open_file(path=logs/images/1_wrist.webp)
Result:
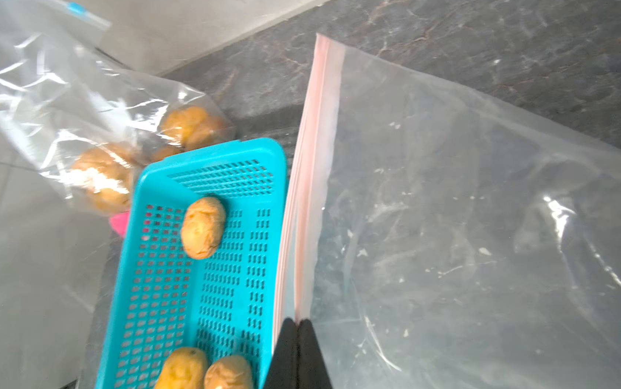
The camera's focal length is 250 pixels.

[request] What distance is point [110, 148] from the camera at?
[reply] Looks like 325 millimetres.
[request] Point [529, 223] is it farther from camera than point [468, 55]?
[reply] no
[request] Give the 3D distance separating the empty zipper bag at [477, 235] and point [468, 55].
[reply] They're about 178 millimetres apart.
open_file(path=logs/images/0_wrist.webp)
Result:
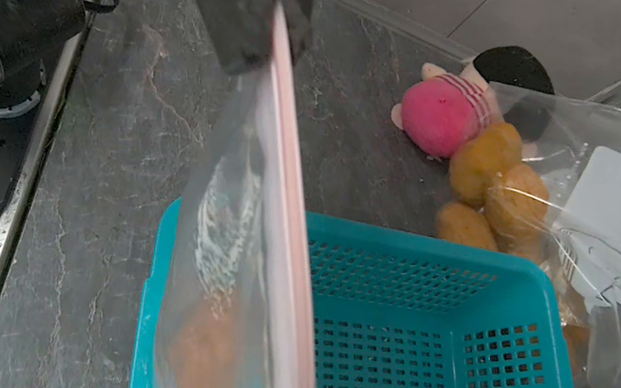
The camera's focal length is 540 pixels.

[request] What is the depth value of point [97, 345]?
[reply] Close to 398 millimetres.
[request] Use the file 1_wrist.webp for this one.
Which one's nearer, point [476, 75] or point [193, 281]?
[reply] The nearer one is point [476, 75].
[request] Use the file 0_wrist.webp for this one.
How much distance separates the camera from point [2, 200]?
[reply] About 400 millimetres from the camera.
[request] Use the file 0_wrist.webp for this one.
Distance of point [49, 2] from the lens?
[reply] Somewhere near 335 millimetres.
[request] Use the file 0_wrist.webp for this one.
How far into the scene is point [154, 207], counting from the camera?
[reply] I'd say 452 millimetres.
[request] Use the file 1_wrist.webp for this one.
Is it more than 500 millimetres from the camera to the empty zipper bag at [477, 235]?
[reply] no
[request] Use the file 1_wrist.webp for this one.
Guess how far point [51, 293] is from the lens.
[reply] Around 533 millimetres.
